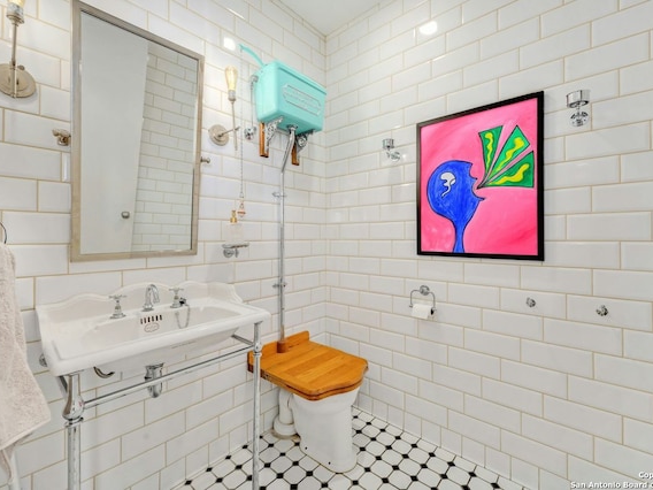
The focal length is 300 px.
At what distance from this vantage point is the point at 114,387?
125cm

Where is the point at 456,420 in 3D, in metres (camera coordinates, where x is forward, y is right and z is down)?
(1.53, 0.67, 0.90)

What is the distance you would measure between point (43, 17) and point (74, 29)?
0.27 ft

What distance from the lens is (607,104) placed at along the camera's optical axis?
44.0 inches

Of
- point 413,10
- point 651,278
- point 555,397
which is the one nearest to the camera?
point 651,278

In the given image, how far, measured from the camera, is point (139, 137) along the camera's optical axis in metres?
1.31

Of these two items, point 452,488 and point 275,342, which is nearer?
point 452,488

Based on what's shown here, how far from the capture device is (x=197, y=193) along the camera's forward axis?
1.46m

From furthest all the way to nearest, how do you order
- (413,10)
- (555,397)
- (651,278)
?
1. (413,10)
2. (555,397)
3. (651,278)

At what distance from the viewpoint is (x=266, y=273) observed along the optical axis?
5.79 ft

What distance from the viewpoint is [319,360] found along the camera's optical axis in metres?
1.70

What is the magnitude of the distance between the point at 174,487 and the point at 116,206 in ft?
4.19

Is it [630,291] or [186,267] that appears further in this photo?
[186,267]

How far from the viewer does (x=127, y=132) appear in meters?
1.27

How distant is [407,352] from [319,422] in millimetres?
603

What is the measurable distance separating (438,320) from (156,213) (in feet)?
4.79

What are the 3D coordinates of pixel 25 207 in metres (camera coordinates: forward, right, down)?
(1.05, -1.01, -0.13)

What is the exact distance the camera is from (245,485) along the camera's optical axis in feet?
4.59

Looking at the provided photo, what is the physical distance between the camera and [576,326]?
1194 mm

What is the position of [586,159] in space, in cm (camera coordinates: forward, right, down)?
(116, 102, -34)

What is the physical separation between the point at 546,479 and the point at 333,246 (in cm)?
156

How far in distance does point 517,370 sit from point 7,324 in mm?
1789

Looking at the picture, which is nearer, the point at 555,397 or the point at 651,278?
the point at 651,278
